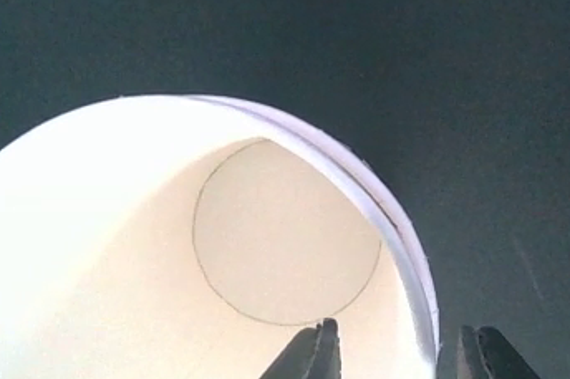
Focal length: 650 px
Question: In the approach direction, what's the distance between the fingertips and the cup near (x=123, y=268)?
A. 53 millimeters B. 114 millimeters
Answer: A

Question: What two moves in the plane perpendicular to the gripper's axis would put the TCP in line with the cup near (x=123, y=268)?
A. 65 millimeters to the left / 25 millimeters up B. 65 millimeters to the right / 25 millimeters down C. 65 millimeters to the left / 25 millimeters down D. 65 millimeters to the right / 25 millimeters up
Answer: C

